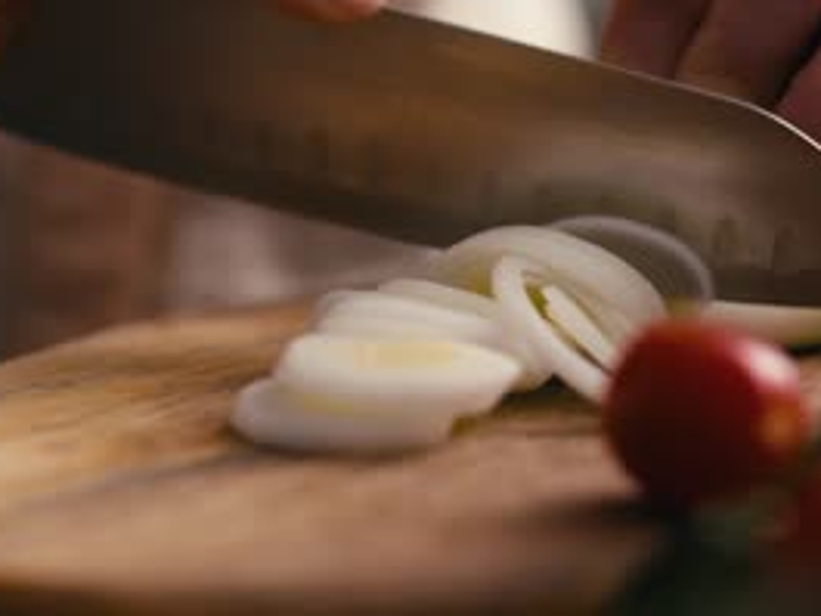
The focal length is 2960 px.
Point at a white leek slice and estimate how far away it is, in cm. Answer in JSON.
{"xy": [398, 373], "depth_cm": 47.9}
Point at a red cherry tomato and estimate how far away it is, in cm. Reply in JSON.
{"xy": [704, 413], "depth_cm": 44.5}
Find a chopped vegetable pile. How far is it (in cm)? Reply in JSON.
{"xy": [469, 335], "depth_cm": 50.6}
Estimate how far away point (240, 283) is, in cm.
73.1
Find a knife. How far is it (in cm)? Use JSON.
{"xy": [422, 131], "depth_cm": 57.6}
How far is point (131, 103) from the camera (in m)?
0.620
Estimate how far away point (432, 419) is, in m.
0.484
